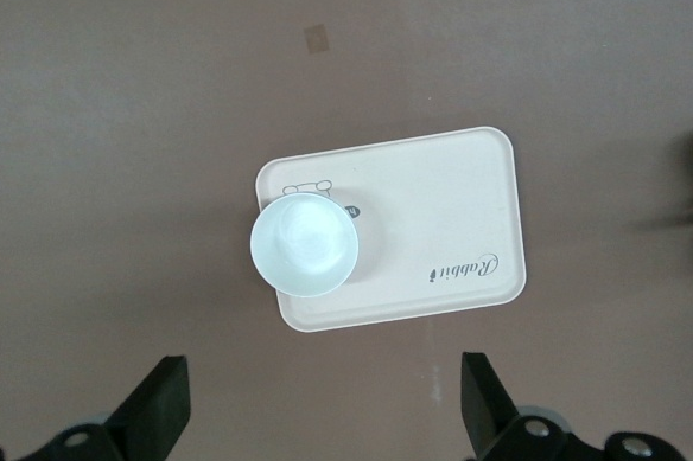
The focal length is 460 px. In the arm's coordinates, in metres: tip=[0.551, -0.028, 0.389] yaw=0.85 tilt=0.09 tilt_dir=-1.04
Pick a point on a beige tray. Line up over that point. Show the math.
Beige tray: at (447, 207)
Spot straight below the gripper: (356, 183)
Error right in the picture ≈ 0.109 m
Error up in the picture ≈ -0.030 m
Picture right, in the arm's axes = (cos(yaw), sin(yaw)) = (cos(0.85), sin(0.85)) = (0.660, 0.751)
Picture up, in the arm's axes = (-sin(yaw), cos(yaw)) = (-0.751, 0.660)
Move = error right × picture right + error up × picture up = 0.109 × (0.660, 0.751) + (-0.030) × (-0.751, 0.660) = (0.094, 0.062) m
Target = tip + move = (0.551, -0.028) + (0.094, 0.062) = (0.645, 0.034) m
Distance to move = √(0.094² + 0.062²) = 0.113 m
Lined up to begin with (within 0.02 m)? 0.113 ≥ 0.02, so no
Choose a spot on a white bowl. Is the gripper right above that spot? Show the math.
White bowl: at (305, 244)
Spot straight below the gripper: (356, 183)
Error right in the picture ≈ -0.061 m
Error up in the picture ≈ -0.068 m
Picture right, in the arm's axes = (cos(yaw), sin(yaw)) = (cos(0.85), sin(0.85)) = (0.660, 0.751)
Picture up, in the arm's axes = (-sin(yaw), cos(yaw)) = (-0.751, 0.660)
Move = error right × picture right + error up × picture up = -0.061 × (0.660, 0.751) + (-0.068) × (-0.751, 0.660) = (0.011, -0.091) m
Target = tip + move = (0.551, -0.028) + (0.011, -0.091) = (0.562, -0.119) m
Distance to move = √(0.011² + (-0.091)²) = 0.092 m
Lined up (within 0.02 m)? 0.092 ≥ 0.02, so no
